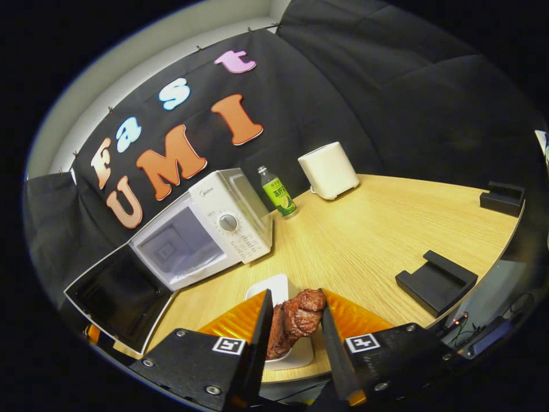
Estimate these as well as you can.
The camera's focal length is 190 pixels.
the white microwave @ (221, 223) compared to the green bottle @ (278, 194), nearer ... white microwave
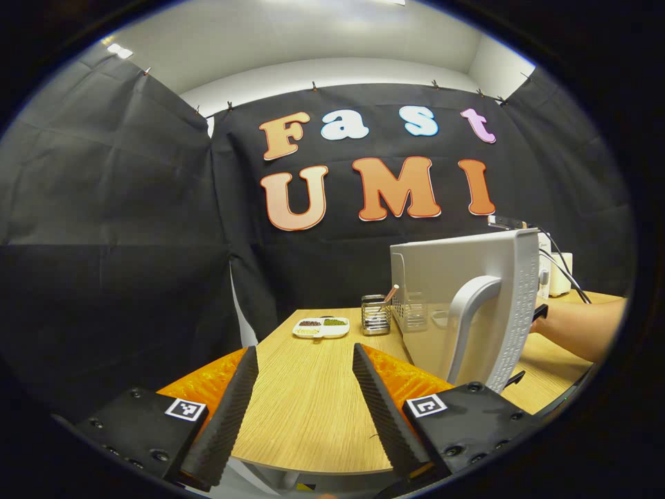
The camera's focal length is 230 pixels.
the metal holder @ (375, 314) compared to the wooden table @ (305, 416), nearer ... wooden table
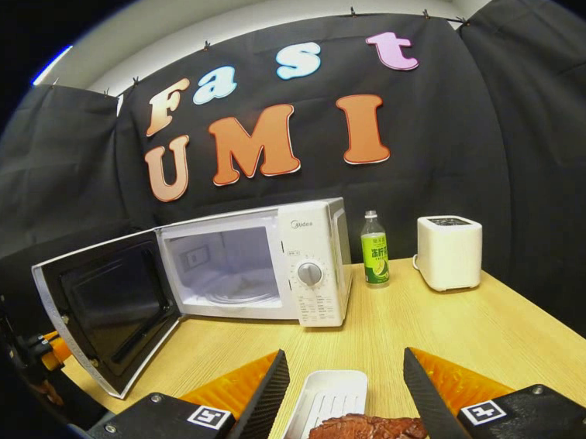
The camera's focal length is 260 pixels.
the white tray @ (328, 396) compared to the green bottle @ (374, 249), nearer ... white tray
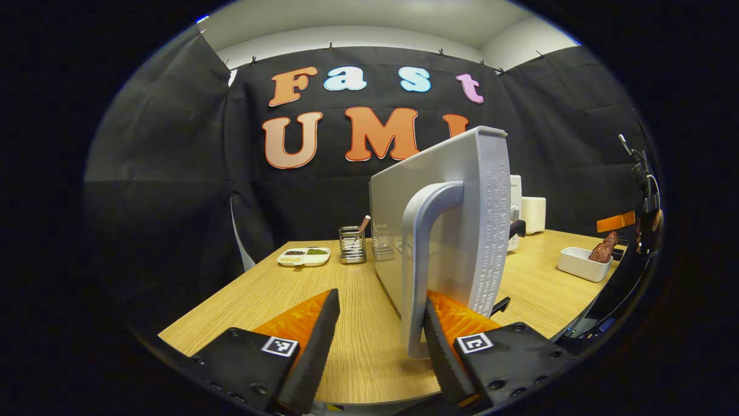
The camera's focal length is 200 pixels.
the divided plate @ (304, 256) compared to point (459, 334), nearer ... point (459, 334)
